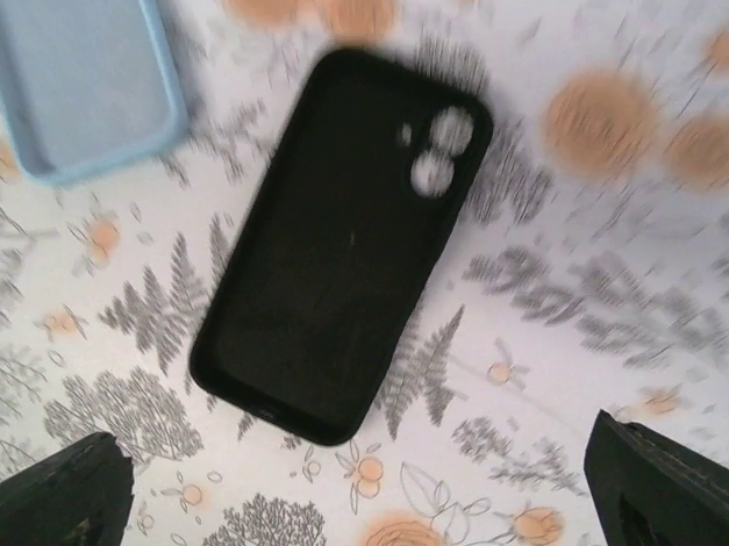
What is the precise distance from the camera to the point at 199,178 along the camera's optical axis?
0.699 ft

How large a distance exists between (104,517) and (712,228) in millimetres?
218

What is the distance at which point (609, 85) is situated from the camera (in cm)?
19.4

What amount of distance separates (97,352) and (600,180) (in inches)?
8.91

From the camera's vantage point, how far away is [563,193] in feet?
0.650

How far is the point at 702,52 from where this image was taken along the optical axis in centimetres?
19.0

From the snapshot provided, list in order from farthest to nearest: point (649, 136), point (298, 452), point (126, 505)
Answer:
1. point (298, 452)
2. point (649, 136)
3. point (126, 505)

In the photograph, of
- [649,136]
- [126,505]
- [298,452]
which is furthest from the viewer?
[298,452]

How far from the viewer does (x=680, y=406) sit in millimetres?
197

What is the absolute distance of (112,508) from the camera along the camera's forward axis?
8.8cm

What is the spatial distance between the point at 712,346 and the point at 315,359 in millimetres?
157

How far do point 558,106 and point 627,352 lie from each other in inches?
3.98

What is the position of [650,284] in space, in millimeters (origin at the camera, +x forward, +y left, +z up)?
(196, -112, -4)

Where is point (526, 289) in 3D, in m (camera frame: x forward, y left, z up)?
(0.201, -0.065, -0.007)

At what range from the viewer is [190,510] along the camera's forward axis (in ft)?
0.724

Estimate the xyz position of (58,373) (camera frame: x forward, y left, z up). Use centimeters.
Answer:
(22.4, 14.0, -4.6)

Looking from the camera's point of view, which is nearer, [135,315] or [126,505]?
[126,505]

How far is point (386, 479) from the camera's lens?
8.29 inches

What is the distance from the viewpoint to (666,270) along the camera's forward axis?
19.5 centimetres

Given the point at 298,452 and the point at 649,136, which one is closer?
the point at 649,136

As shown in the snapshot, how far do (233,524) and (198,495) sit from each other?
2.0cm

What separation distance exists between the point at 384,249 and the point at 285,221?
0.043 meters

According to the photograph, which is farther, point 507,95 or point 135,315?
point 135,315
